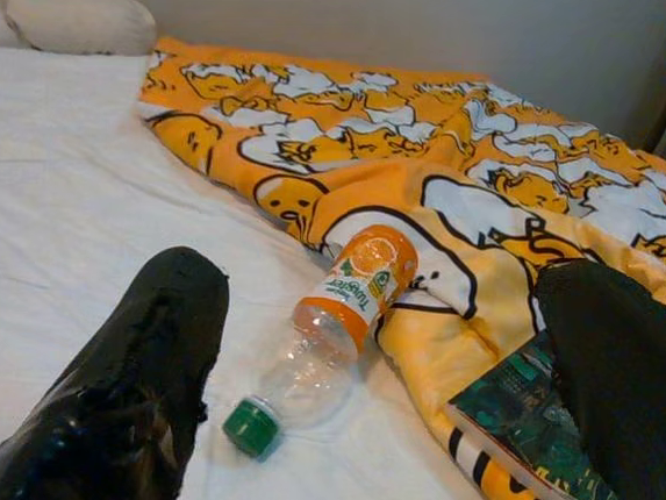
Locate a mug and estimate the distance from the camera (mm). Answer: not visible
Point to the dark-covered paperback book. Answer: column 534, row 427
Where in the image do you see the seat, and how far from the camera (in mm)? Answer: no seat visible
